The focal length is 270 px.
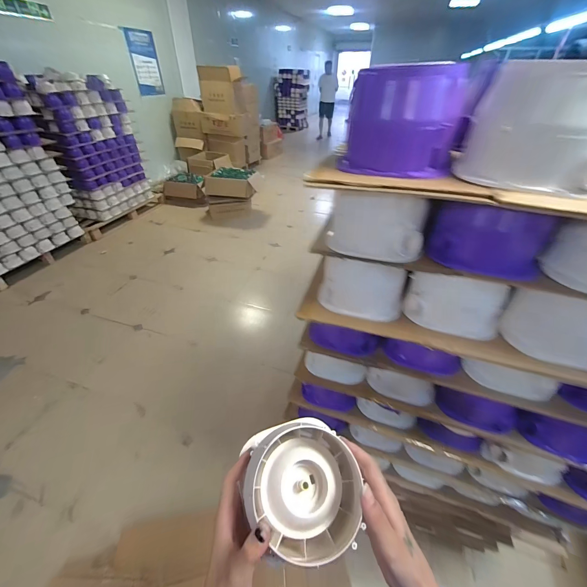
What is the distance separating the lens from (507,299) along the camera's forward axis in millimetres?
385

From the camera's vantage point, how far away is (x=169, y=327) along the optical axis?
229.7cm

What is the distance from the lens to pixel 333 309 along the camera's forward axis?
45.2 centimetres

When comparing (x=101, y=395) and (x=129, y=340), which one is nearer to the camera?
(x=101, y=395)

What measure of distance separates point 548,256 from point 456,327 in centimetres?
13.9

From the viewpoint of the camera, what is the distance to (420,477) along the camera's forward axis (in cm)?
73.4

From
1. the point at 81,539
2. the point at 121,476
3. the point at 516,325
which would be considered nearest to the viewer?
the point at 516,325

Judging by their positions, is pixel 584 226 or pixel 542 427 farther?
pixel 542 427

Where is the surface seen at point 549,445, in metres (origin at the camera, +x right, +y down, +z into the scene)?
(0.454, 0.271, 0.488)

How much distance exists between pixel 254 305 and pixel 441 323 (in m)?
2.204

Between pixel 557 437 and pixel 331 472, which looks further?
pixel 557 437

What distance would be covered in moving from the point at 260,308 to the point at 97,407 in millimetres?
1337

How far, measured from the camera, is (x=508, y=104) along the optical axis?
0.272 m

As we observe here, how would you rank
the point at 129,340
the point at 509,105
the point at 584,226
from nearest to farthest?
the point at 509,105
the point at 584,226
the point at 129,340

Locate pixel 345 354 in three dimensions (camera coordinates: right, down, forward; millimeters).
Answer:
(95, 112, 506)

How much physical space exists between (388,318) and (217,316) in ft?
7.076

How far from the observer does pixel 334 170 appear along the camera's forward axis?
36.0 cm

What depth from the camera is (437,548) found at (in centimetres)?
122.9

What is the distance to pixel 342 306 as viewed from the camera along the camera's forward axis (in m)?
0.443

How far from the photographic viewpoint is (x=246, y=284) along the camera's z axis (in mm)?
2586

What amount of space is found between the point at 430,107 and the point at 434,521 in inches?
54.93

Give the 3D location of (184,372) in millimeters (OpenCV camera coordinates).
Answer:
(-919, 665, 2308)

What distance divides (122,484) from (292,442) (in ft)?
5.096
